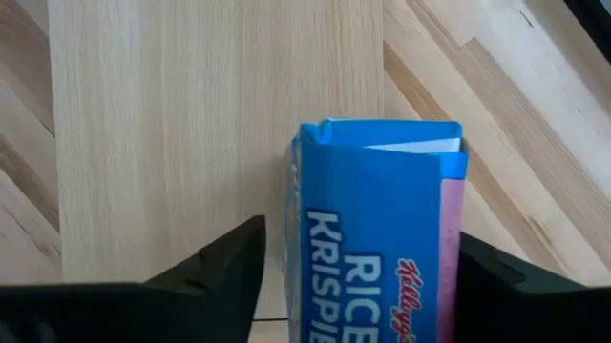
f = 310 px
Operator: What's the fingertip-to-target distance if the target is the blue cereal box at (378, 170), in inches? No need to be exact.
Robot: 2 in.
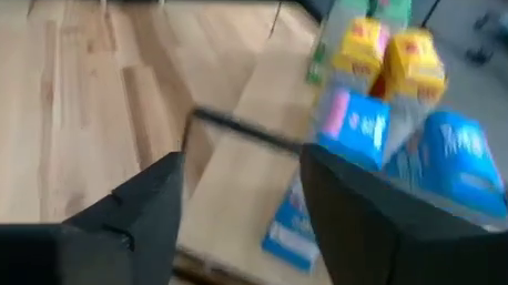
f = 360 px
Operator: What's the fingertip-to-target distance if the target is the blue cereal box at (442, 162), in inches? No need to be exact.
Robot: 7 in.
